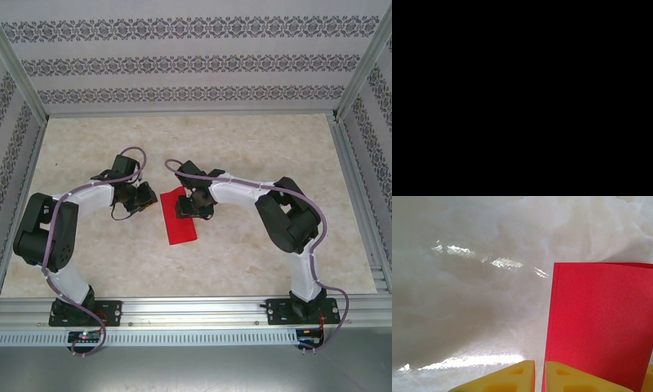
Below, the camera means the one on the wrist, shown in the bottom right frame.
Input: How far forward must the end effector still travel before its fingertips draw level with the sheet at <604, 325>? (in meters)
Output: 0.049 meters.
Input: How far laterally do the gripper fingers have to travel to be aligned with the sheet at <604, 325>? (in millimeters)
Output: Right 43 millimeters.
